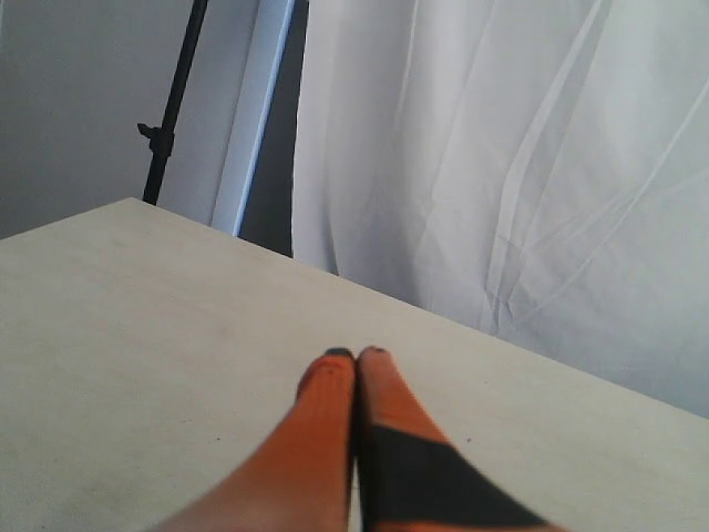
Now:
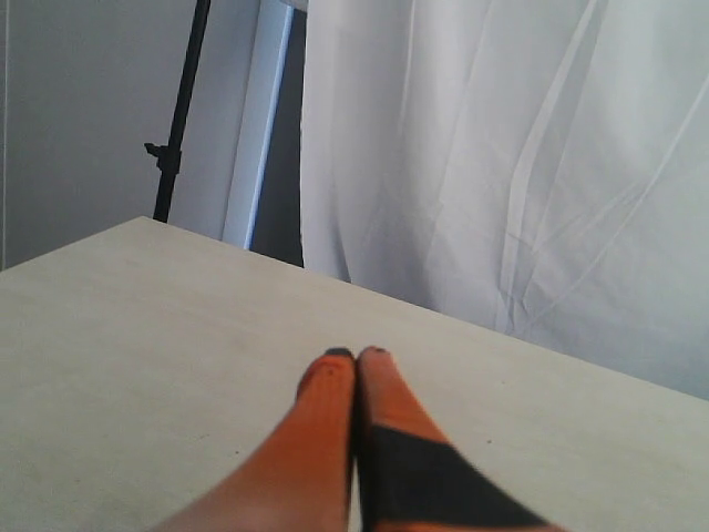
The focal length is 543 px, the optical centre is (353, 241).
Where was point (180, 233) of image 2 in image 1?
[169, 216]
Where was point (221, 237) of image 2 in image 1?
[209, 223]
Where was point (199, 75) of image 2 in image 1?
[197, 58]
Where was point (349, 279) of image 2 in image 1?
[337, 272]
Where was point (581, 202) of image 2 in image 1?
[571, 207]
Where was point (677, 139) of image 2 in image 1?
[669, 150]
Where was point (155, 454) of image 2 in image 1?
[135, 437]
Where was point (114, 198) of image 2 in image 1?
[103, 178]
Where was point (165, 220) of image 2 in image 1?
[154, 202]
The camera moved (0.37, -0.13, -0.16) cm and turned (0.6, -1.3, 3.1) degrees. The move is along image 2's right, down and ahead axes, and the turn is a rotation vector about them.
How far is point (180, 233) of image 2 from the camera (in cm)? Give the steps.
Match in image 1: (169, 216)
Lens distortion: small
Without the rotation = (169, 216) rotated by (-0.6, 1.3, -3.1) degrees = (182, 231)
Shift in x = 182 - 180 = 2 px, too small to triangulate
Depth by eye ≈ 75.2 cm
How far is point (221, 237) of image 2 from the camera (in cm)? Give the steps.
Match in image 1: (209, 223)
Lens distortion: small
Without the rotation = (209, 223) rotated by (-0.6, 1.3, -3.1) degrees = (222, 236)
Shift in x = 222 - 221 = 1 px, too small to triangulate
Depth by eye ≈ 105.1 cm
